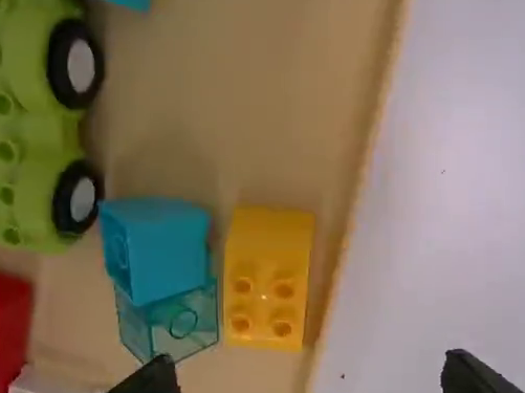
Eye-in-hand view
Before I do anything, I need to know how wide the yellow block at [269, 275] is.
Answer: Close to 3.2cm.
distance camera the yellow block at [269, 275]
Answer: The yellow block at [269, 275] sits about 15.5cm away.
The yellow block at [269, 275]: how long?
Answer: 5.7cm or so.
